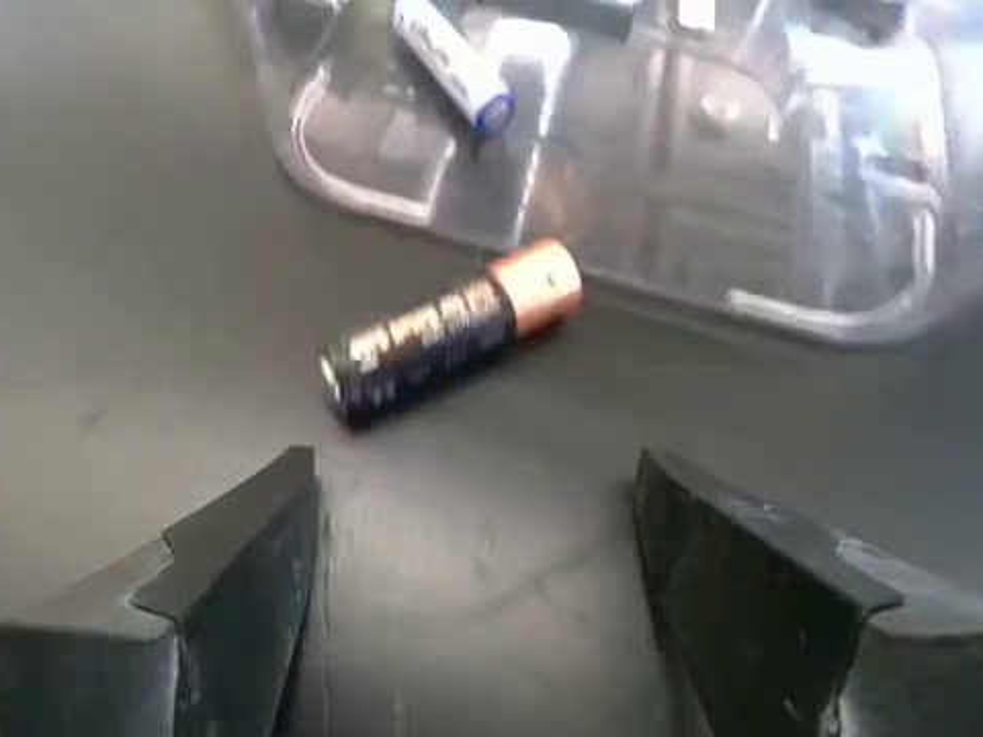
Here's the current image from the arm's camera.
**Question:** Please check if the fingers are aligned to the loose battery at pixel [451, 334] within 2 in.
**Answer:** yes

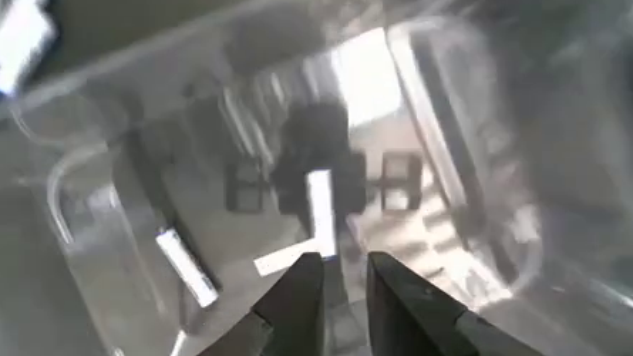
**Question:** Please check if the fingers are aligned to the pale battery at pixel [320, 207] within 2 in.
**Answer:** yes

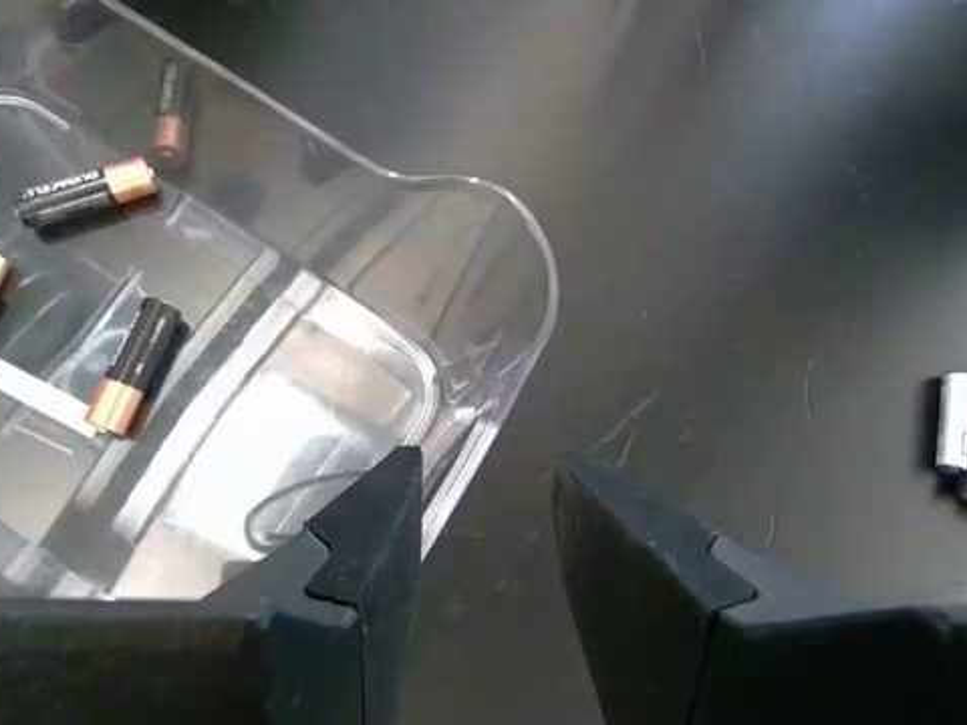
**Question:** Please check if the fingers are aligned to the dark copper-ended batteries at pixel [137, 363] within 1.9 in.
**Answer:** no

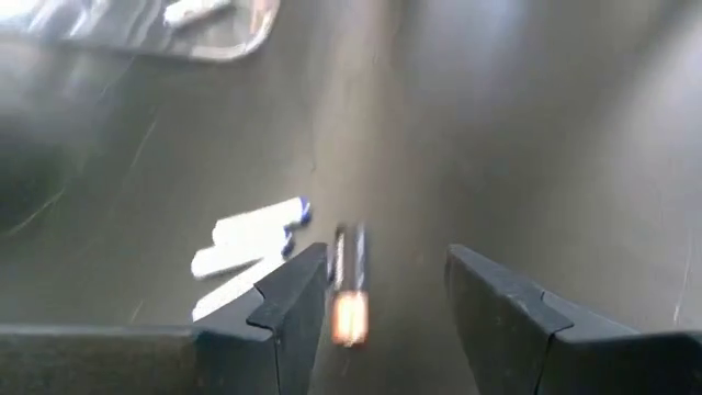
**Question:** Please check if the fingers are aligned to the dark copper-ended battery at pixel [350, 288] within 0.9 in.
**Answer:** no

